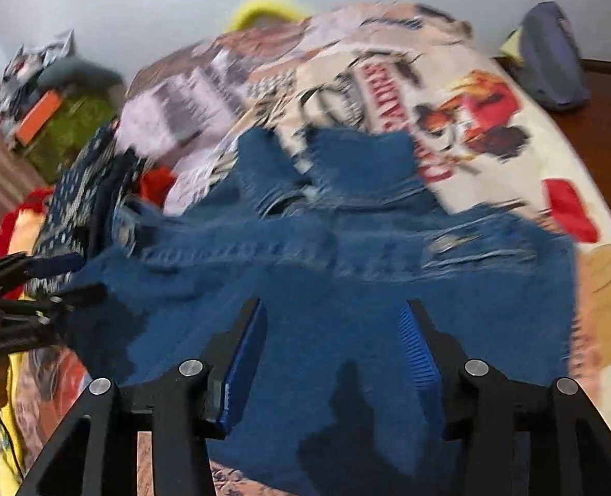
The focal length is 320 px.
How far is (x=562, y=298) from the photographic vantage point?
169 millimetres

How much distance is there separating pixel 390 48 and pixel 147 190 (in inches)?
16.88

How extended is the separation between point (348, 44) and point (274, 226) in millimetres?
364

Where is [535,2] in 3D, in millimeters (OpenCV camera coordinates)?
(967, -1045, 770)

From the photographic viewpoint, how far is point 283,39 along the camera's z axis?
54.1 centimetres

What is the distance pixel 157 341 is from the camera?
238 millimetres

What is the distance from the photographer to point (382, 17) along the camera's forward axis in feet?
1.523

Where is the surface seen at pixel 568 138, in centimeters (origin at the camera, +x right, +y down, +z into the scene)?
(95.0, -38.6, 80.7)

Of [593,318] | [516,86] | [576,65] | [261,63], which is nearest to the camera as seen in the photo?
[593,318]

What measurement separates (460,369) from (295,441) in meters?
0.147

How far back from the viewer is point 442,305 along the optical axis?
0.677 ft

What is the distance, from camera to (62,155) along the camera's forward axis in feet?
3.919

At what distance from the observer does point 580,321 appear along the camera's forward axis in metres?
0.175

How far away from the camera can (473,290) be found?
0.204 metres

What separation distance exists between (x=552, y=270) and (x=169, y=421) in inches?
9.66

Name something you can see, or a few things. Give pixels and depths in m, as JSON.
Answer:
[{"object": "purple-grey bag", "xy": [552, 57], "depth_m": 0.770}]

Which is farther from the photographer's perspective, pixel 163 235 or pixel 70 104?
pixel 70 104

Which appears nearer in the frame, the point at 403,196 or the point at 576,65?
the point at 403,196
